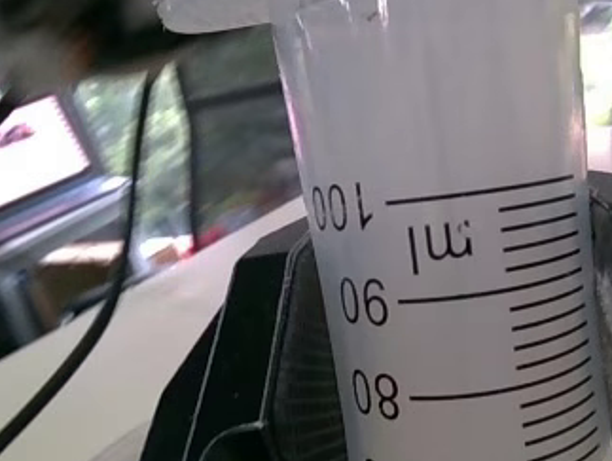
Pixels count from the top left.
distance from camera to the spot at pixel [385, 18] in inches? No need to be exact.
approx. 3 inches
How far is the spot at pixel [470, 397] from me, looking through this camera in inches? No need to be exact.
approx. 3 inches
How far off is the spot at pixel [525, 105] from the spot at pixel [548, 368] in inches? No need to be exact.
approx. 1 inch
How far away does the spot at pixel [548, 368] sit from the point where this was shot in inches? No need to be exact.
approx. 3 inches
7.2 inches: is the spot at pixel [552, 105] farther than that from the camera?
no
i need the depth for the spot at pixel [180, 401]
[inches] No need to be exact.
approx. 3 inches
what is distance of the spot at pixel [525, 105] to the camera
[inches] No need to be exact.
approx. 3 inches
